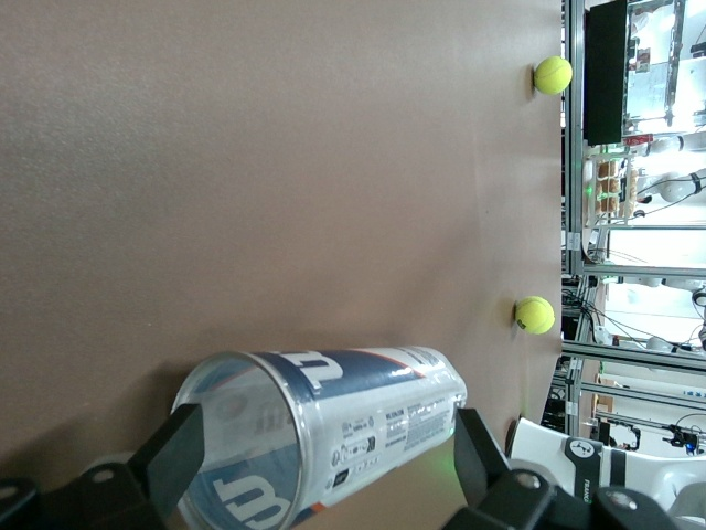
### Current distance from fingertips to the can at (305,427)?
1.6 cm

